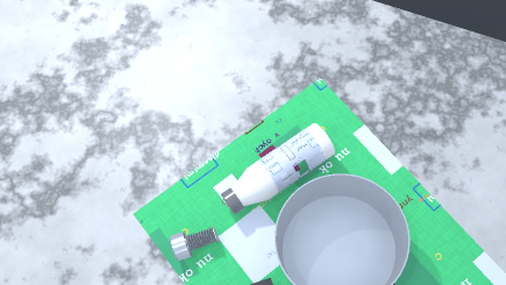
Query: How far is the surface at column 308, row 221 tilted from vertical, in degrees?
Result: 90 deg
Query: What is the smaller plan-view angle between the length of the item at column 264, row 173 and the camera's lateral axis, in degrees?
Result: 34 deg
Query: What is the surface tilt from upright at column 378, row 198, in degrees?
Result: 4 deg
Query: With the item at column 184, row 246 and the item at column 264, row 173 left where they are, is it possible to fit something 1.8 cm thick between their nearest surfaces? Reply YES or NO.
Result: YES
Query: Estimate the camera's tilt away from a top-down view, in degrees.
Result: 25 deg
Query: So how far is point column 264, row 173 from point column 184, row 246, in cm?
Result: 12.3 cm
